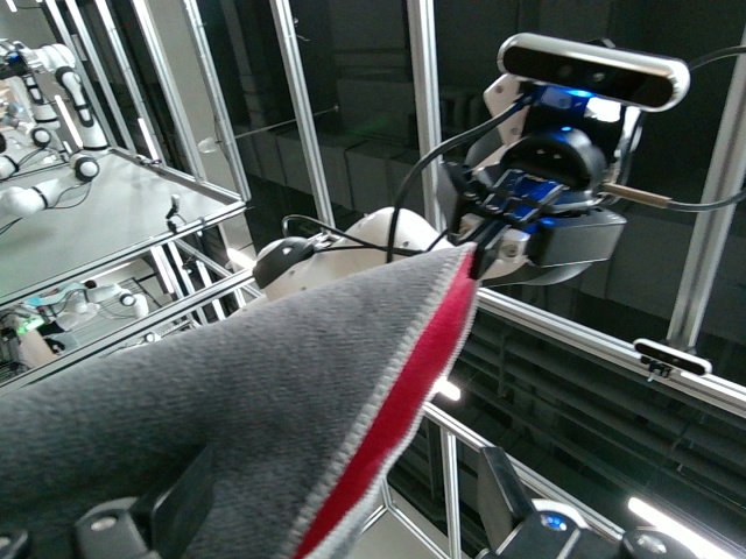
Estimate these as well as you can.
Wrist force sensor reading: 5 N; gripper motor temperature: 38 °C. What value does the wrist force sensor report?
5 N
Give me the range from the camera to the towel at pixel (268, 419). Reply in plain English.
0.133 m from the camera.
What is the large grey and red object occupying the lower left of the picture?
A piece of cloth, such as a towel
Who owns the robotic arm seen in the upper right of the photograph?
The owner of the robotic arm cannot be determined from the photograph.
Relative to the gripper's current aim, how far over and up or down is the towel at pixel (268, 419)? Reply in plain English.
Go 0.022 m to the left and 0.025 m up.
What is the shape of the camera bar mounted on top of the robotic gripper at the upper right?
An elongated, rounded bar
